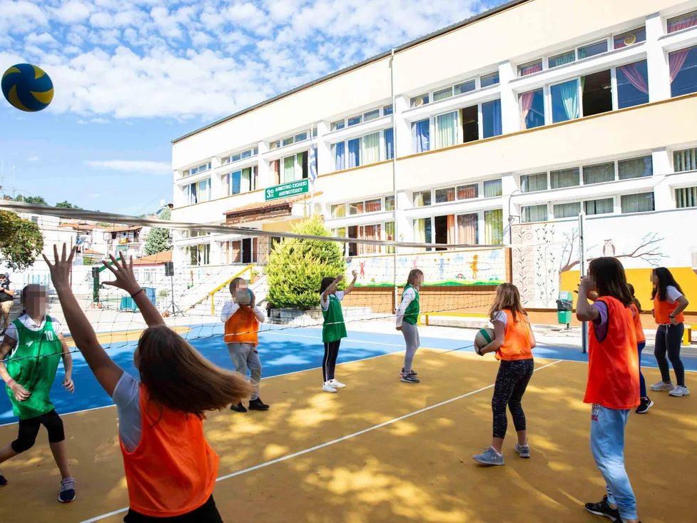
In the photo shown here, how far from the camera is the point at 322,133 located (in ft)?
71.1

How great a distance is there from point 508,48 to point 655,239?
25.5 feet

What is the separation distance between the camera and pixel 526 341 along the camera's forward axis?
13.9 feet

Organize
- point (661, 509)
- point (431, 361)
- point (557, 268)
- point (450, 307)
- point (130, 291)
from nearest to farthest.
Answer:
1. point (130, 291)
2. point (661, 509)
3. point (431, 361)
4. point (557, 268)
5. point (450, 307)

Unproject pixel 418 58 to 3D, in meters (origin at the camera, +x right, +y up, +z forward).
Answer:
(2.64, 7.67, 18.12)

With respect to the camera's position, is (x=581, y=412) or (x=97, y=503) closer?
(x=97, y=503)

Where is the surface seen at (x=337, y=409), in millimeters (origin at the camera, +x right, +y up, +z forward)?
(-136, -1881, 6070)

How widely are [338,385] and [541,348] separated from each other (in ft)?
18.2

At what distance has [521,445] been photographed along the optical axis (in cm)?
443

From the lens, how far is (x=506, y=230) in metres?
15.7

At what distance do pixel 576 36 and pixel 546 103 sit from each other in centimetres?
202

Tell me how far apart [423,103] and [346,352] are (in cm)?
1180

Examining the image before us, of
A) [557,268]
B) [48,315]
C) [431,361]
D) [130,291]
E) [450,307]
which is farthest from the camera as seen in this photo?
[450,307]

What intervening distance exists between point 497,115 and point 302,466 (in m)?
15.0

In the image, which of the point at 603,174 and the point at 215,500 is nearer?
the point at 215,500

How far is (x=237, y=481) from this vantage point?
397 cm

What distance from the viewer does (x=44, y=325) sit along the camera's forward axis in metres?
3.97

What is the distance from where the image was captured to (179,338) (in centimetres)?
195

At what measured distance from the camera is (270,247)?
2286 cm

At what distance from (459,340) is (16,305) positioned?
55.1ft

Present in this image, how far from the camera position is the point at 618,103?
13971 millimetres

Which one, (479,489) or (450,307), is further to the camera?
(450,307)

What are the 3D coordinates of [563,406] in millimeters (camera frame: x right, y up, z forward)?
(2719, -1833, 6077)
